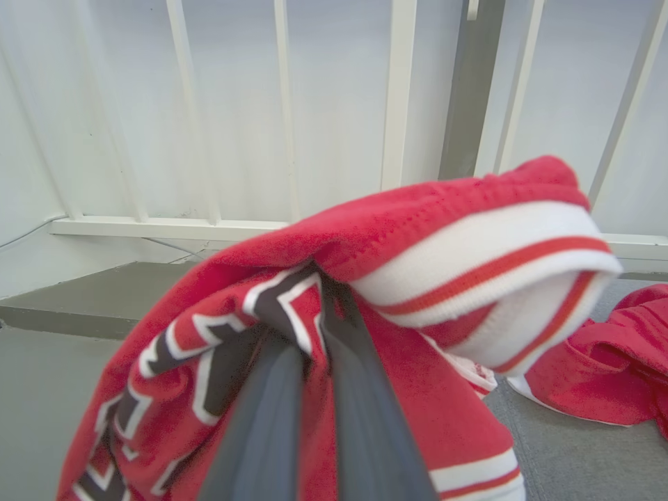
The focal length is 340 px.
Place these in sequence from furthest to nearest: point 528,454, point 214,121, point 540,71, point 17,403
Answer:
point 214,121 > point 540,71 > point 17,403 > point 528,454

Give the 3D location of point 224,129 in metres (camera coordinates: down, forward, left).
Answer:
(-0.339, 0.927, 0.307)

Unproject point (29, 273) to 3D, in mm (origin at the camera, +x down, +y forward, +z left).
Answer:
(62, 835, 826)

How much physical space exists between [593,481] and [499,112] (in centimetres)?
76.2

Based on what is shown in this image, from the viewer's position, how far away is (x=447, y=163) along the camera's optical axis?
86.1cm

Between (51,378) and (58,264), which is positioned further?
(58,264)

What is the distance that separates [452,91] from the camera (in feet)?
2.66

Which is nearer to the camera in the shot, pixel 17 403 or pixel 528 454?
pixel 528 454

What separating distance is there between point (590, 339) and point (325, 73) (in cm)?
79.6

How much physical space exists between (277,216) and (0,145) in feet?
2.30

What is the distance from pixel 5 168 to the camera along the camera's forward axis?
717 mm

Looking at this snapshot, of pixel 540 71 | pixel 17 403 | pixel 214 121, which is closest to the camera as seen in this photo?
pixel 17 403

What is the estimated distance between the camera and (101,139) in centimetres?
82.4

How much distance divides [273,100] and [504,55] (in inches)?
21.14

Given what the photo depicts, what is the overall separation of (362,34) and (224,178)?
53.1 centimetres

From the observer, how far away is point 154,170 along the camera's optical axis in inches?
39.53

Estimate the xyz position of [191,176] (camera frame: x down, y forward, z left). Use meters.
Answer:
(-0.226, 0.997, 0.435)

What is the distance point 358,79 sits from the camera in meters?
0.84

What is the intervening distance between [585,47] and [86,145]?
1.20 m

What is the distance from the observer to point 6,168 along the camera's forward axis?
719 millimetres

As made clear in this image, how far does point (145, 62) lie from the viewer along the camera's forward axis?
0.85 meters

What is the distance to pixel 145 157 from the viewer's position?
3.219 feet
